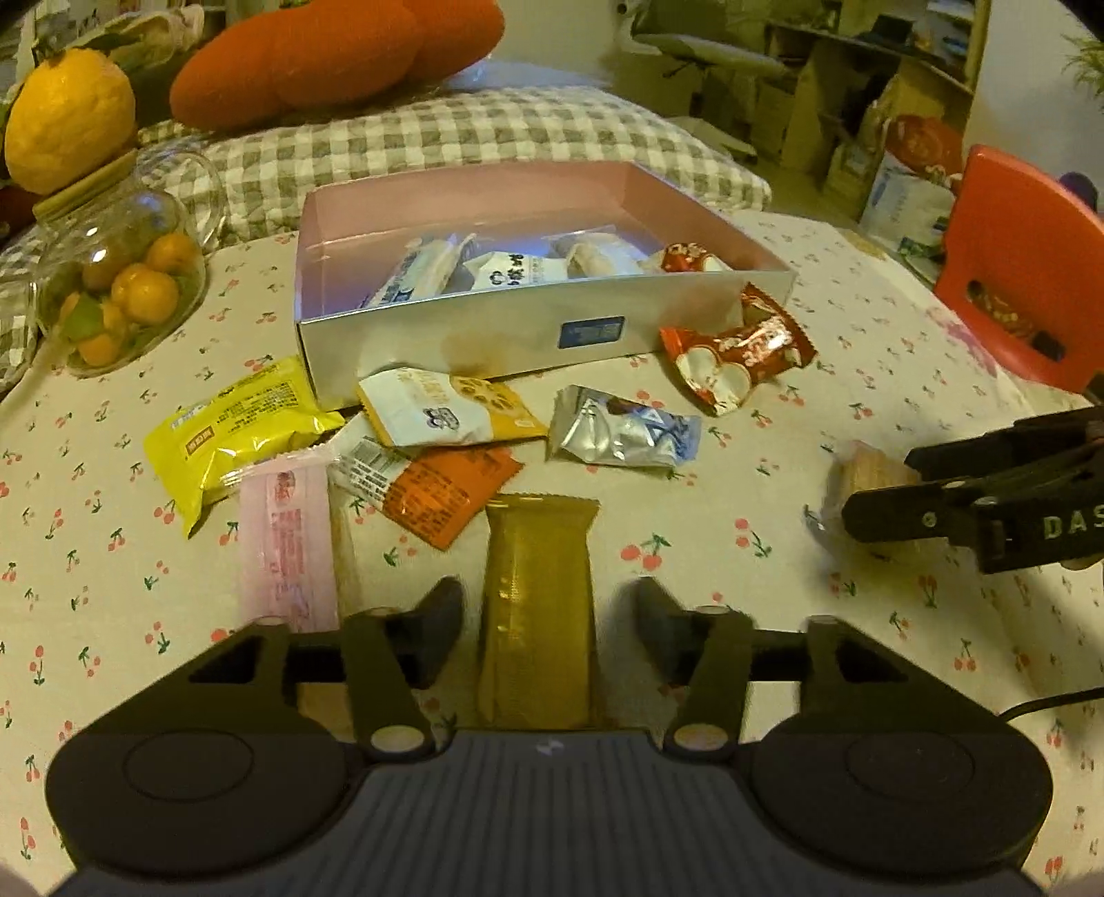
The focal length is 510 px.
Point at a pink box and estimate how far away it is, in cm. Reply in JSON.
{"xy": [358, 225], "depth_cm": 32.6}
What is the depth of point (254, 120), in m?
0.334
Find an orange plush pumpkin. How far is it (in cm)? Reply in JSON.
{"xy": [427, 41], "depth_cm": 33.0}
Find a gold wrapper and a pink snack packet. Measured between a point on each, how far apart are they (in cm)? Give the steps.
Gold wrapper: at (538, 655), depth ~ 13.4 cm
Pink snack packet: at (285, 577), depth ~ 13.8 cm
Offset in the image plane ~ 7.9 cm
Depth offset = 13.8 - 13.4 = 0.4 cm
Distance = sqrt(offset in the image plane**2 + depth offset**2) = sqrt(7.9**2 + 0.4**2) = 7.9 cm
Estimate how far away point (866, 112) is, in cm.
120.0
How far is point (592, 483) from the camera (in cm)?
19.9
